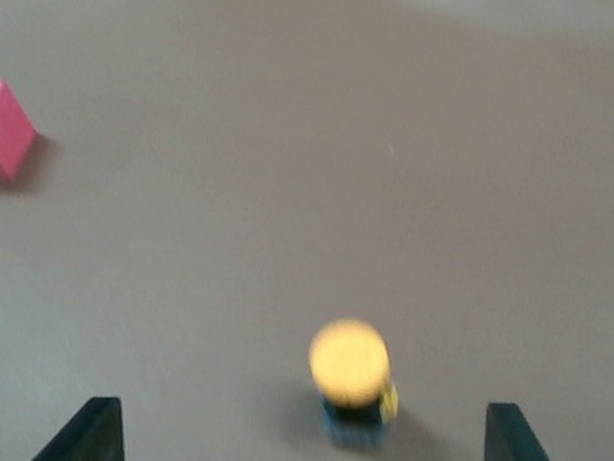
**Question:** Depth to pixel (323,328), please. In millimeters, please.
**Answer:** 399 millimeters

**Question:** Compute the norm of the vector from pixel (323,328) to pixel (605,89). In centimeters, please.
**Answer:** 31.5 centimeters

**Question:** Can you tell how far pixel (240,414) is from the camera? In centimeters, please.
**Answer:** 37.2 centimeters

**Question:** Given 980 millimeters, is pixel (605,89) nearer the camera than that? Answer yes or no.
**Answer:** yes

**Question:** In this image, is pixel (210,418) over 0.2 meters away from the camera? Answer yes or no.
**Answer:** yes

